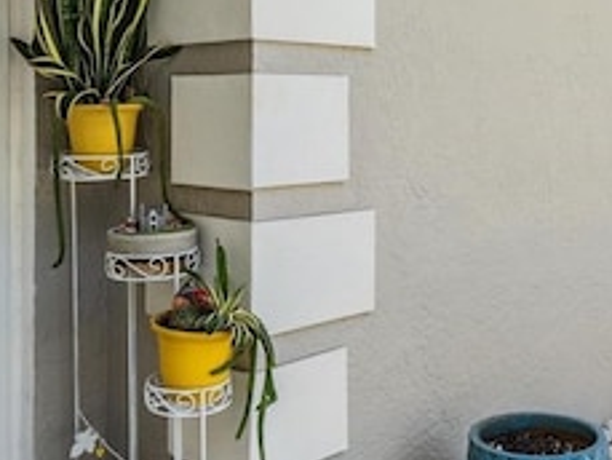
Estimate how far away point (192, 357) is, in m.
1.922
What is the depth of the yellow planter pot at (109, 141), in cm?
213.1
